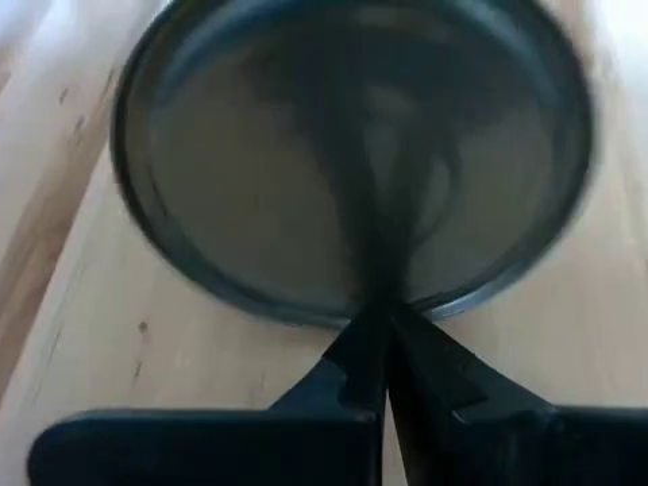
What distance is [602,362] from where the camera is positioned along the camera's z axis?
115mm

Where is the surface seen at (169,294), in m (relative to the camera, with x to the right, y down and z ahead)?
(-0.044, 0.015, 0.127)

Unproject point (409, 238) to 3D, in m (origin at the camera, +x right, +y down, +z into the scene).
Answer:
(0.024, -0.001, 0.121)

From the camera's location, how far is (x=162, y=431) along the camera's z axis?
0.116 ft

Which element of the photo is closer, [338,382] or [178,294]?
[338,382]

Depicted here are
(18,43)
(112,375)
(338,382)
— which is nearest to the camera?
(338,382)

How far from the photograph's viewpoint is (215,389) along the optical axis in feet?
0.378

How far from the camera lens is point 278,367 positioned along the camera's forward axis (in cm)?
11.7

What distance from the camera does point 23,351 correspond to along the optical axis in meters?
0.121

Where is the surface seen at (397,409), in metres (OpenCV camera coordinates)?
(0.015, 0.033, 0.086)

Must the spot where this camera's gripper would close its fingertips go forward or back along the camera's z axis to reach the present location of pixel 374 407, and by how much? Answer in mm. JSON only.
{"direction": "back", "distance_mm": 51}

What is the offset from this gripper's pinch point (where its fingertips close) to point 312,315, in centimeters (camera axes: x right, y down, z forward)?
(-1.9, 0.0, 1.1)

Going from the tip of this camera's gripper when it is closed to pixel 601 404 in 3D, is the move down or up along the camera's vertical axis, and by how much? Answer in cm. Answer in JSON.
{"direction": "down", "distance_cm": 2.3}

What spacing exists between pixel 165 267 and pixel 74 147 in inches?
2.26

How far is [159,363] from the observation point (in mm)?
118

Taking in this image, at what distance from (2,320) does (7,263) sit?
1.7 centimetres

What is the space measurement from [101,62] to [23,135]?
0.128ft

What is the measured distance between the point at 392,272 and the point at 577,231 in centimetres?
6.4

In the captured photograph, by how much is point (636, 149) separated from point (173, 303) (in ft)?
0.528

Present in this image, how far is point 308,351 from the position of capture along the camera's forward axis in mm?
119

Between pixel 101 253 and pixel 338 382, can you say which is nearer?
pixel 338 382

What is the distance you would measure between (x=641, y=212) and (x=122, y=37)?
0.650 feet

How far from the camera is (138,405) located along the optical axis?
0.114m

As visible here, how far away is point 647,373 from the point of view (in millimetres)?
113

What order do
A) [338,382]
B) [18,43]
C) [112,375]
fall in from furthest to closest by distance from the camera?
[18,43]
[112,375]
[338,382]

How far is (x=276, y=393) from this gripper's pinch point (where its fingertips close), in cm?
3.5
